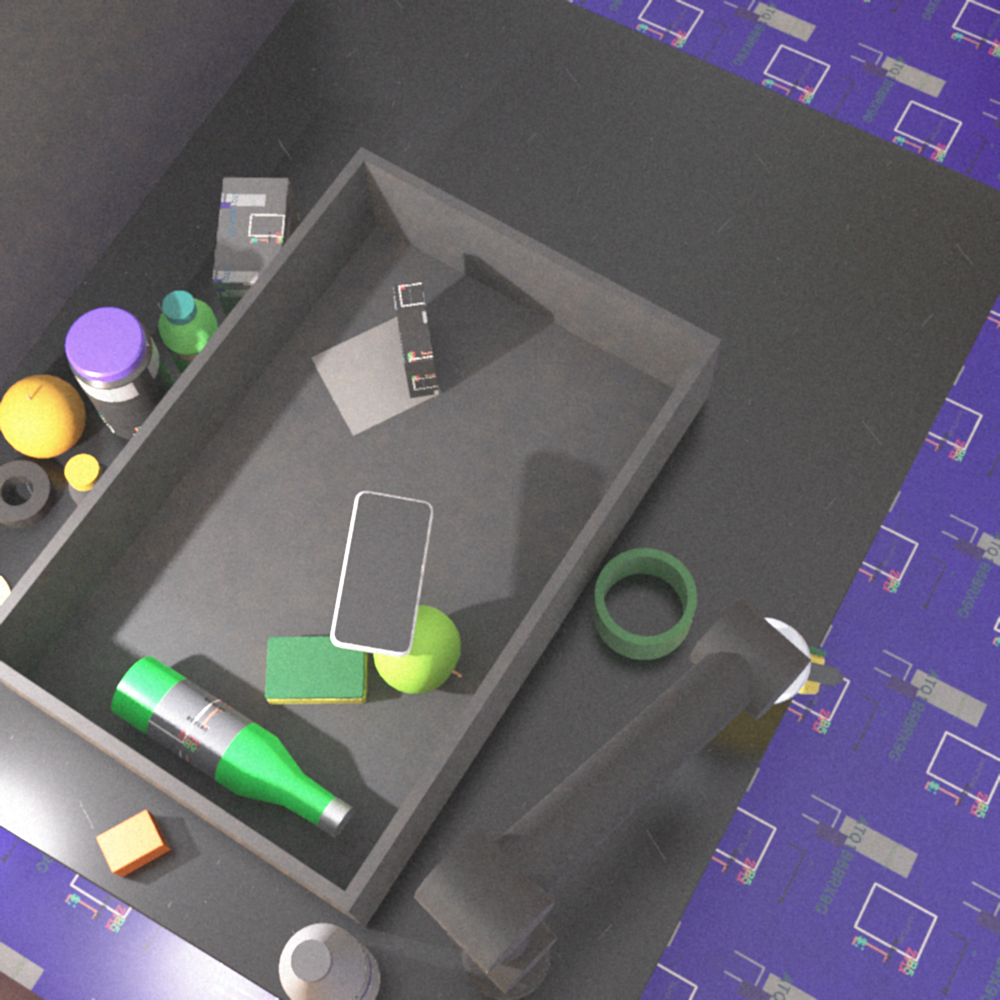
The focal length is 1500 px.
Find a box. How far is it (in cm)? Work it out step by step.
Pixel: (415, 340)
Edge pixels: (407, 284), (423, 395)
Span in the image = sqrt((423 - 407)^2 + (395 - 284)^2) = 112 px
Actual span ≈ 11.0 cm
Depth = focal length * actual span / span in the image = 1500 * 11.0 / 112 = 147.3 cm
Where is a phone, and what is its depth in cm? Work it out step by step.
Pixel: (382, 574)
Edge pixels: (369, 651), (397, 496)
Span in the image = sqrt((397 - 369)^2 + (651 - 496)^2) = 158 px
Actual span ≈ 14.5 cm
Depth = focal length * actual span / span in the image = 1500 * 14.5 / 158 = 137.7 cm
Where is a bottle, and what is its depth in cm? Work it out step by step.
Pixel: (185, 327)
Edge pixels: (166, 345), (200, 301)
Span in the image = sqrt((200 - 166)^2 + (345 - 301)^2) = 56 px
Actual span ≈ 5.3 cm
Depth = focal length * actual span / span in the image = 1500 * 5.3 / 56 = 142.0 cm
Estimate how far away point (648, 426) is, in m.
1.471
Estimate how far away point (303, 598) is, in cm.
141.4
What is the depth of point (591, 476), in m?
1.453
